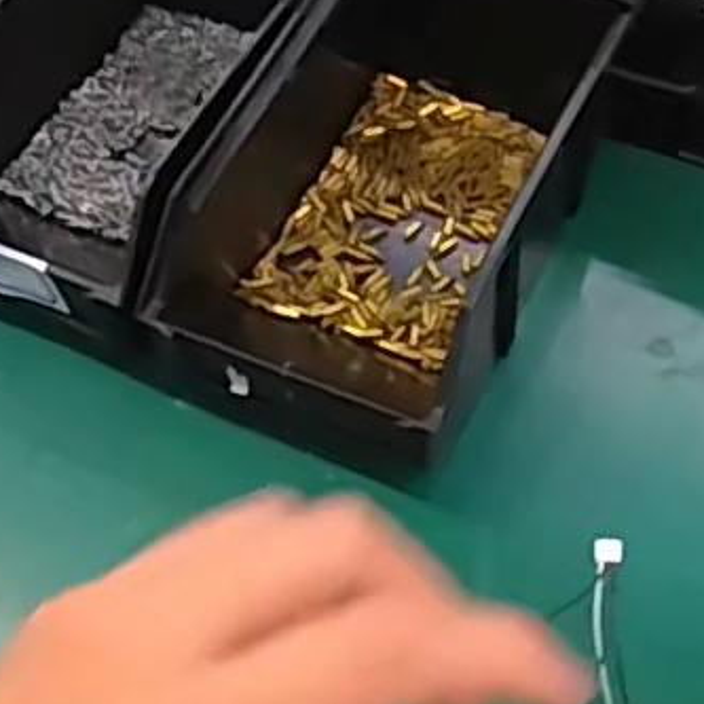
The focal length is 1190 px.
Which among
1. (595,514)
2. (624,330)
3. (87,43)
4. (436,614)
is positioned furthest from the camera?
(87,43)

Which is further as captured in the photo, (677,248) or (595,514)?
(677,248)

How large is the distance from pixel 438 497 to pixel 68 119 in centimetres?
21.4

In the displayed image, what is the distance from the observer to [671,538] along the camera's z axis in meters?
0.361

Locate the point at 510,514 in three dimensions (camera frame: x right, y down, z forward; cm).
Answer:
(5.1, 5.2, 37.4)

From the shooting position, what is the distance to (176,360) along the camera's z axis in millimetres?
384

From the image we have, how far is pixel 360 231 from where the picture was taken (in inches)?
17.32

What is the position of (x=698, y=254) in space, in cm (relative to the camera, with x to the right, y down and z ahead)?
(13.0, -3.7, 44.0)

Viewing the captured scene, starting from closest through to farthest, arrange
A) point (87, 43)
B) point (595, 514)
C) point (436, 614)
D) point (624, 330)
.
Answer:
point (436, 614)
point (595, 514)
point (624, 330)
point (87, 43)

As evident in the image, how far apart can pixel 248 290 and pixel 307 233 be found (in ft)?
0.120

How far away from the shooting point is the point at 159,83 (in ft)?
1.582

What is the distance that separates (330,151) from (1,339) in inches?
5.50

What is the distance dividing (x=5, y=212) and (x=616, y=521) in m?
0.250

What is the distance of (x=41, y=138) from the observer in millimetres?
464

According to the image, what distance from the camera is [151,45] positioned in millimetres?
492

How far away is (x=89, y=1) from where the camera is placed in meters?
0.467

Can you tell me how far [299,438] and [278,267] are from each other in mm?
68

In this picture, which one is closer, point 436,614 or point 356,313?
point 436,614

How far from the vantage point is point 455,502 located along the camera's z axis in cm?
37.9

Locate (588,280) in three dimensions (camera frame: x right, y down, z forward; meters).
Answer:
(0.087, -0.026, 0.431)

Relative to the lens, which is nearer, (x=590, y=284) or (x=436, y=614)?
(x=436, y=614)

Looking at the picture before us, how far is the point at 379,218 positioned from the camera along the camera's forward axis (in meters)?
0.442
